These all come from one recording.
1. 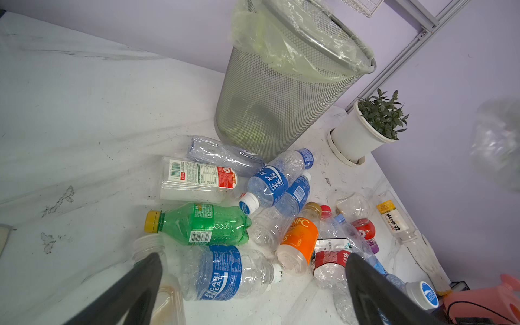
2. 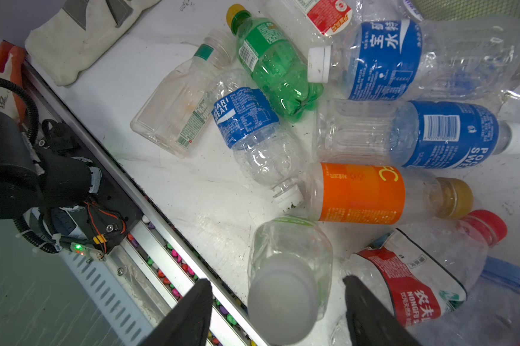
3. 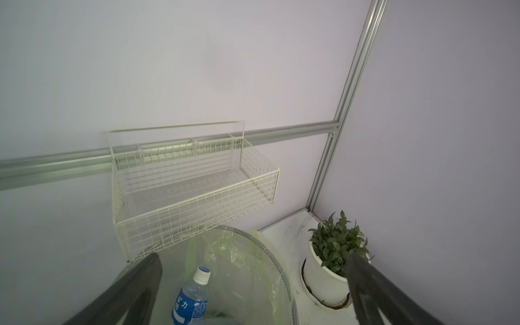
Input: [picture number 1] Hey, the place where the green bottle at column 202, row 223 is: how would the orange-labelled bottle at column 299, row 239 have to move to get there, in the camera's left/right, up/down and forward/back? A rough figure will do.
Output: 0.16 metres to the left, 0.04 metres up, 0.06 metres back
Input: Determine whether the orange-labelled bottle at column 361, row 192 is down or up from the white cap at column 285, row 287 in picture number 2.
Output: up
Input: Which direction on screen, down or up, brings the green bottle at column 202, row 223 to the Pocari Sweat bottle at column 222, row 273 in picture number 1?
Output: down
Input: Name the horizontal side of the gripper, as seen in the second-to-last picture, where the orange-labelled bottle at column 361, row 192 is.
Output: right
